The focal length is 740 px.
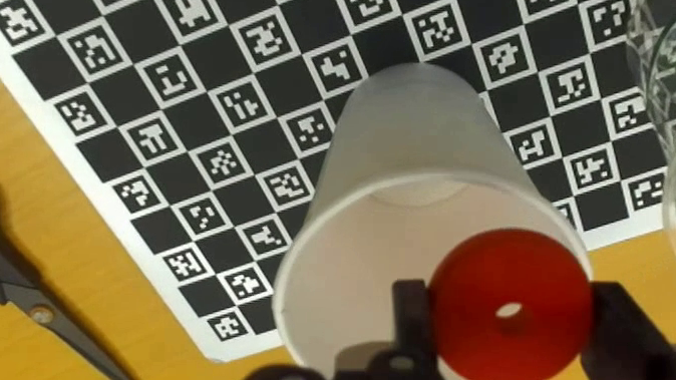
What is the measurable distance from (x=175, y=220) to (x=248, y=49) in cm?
8.5

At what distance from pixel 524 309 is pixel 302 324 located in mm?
68

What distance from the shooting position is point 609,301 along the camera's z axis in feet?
0.496

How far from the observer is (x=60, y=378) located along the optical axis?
39.8 centimetres

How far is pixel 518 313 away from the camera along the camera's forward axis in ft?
0.528

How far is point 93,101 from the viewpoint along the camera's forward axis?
29.2cm

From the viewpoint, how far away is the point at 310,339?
0.667 feet

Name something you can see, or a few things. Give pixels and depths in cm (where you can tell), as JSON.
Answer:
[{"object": "white cup", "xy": [424, 129], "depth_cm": 20.1}, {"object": "red ring", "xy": [509, 355]}]

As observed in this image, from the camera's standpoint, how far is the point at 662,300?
37.0 cm

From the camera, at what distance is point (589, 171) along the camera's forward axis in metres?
0.300

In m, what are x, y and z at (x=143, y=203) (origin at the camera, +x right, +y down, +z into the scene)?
(-0.081, 0.006, 0.315)

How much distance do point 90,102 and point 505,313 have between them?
0.196 m

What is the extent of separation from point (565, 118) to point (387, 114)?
0.099 meters

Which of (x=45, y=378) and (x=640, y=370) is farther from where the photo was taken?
(x=45, y=378)

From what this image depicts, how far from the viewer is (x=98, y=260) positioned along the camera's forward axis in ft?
1.143

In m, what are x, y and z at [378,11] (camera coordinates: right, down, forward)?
(0.015, -0.064, 0.269)

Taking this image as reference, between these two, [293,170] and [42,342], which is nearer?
[293,170]

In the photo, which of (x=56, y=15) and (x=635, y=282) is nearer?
(x=56, y=15)
